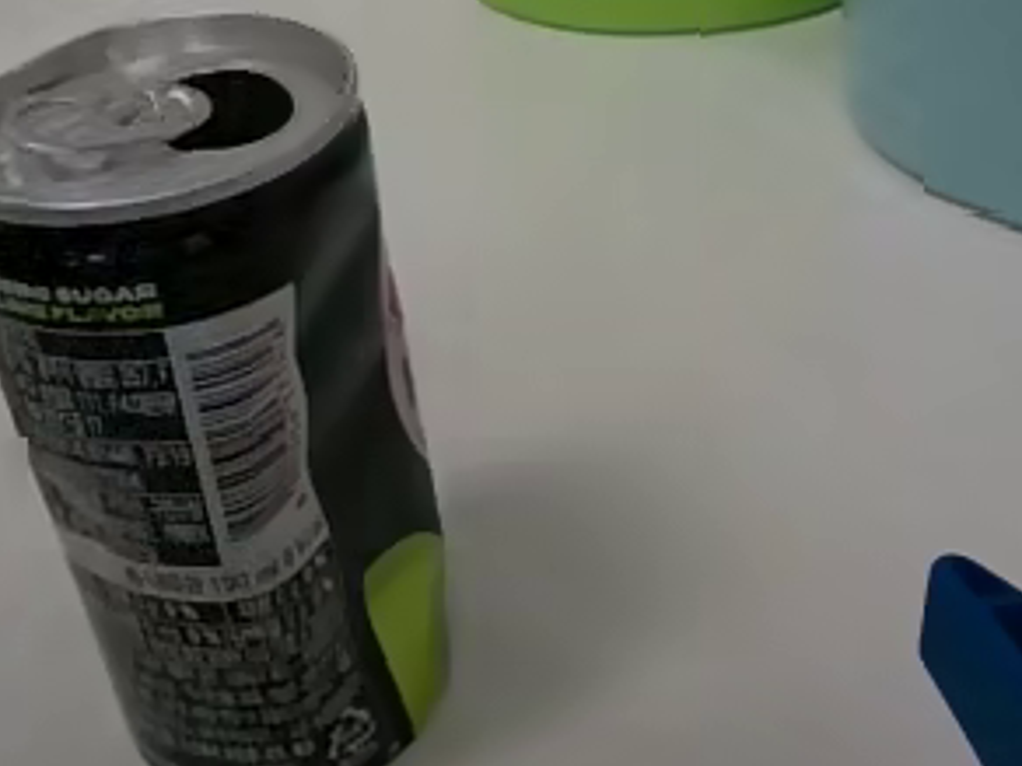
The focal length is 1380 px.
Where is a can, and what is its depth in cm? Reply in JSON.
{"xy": [190, 302], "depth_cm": 15.1}
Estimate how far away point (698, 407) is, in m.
0.263
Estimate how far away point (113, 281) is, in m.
0.149
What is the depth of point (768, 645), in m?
0.211
